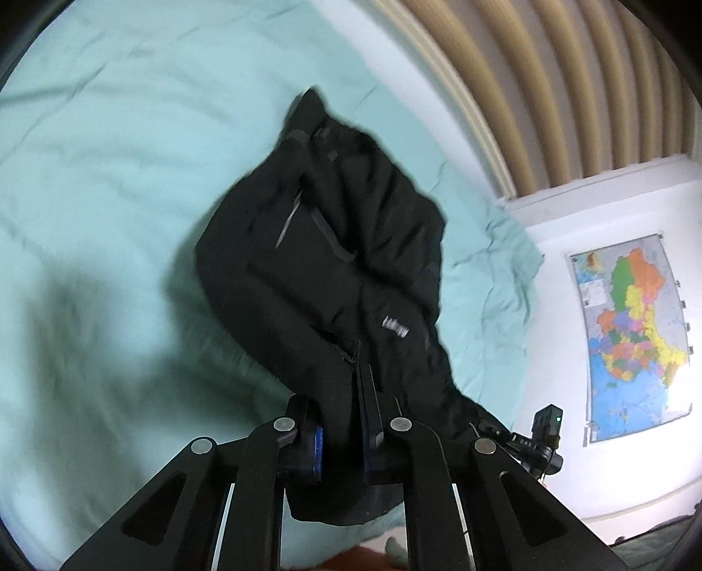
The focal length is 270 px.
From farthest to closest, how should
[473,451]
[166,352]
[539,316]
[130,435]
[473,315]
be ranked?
[539,316] → [473,315] → [166,352] → [130,435] → [473,451]

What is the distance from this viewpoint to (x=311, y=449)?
7.0cm

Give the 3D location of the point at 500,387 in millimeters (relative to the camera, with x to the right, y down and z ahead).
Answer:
(567, 315, 848)

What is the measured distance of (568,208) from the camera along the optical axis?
0.91 metres

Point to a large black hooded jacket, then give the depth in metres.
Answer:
[332,245], 0.355 metres

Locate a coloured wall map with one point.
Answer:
(632, 333)

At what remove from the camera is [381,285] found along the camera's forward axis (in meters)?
0.44

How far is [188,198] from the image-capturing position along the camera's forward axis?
0.21 meters

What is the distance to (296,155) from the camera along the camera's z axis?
296 mm

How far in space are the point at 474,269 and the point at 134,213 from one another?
0.97 m

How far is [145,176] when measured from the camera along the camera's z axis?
0.591ft

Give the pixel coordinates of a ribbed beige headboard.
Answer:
(549, 79)

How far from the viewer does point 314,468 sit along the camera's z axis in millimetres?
64

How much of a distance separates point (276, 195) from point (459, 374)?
66.1cm

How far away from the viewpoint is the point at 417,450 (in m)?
0.06

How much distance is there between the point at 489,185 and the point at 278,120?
116.3 cm

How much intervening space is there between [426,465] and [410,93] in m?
1.04

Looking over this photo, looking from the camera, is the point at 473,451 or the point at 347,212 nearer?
the point at 473,451

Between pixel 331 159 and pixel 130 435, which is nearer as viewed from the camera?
pixel 130 435

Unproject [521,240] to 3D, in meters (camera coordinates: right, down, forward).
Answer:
(0.828, -0.290, 1.071)

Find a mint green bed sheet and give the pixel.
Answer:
(110, 176)
